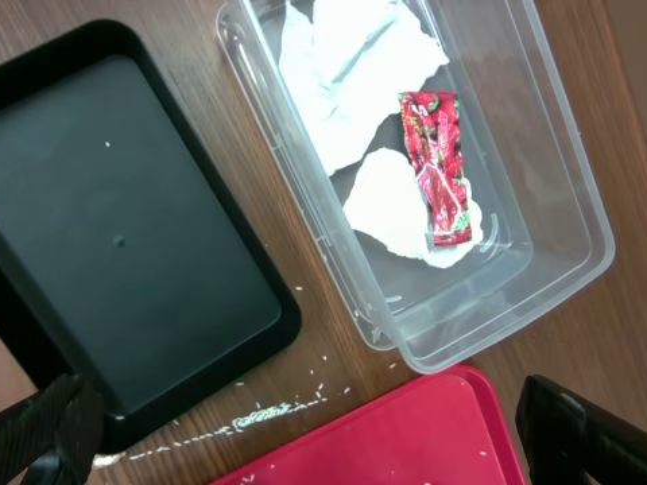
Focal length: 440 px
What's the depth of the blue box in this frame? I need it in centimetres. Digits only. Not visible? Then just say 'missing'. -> missing
checking depth order, the red-and-white wrapper or point (58, 221) nearer the camera? Not visible? Then just say 'missing'. -> point (58, 221)
At which pixel can you see a black tray, and how far away, in centimetres? Not visible? Then just say 'missing'. -> (100, 228), 33.4 centimeters
Please compute the straight-line distance between point (209, 33) and point (492, 390). I need it in centimetres. Digits only. -> 40.6
What distance separates point (599, 441) from the camera? I need it in centimetres. Digits only. -> 7.0
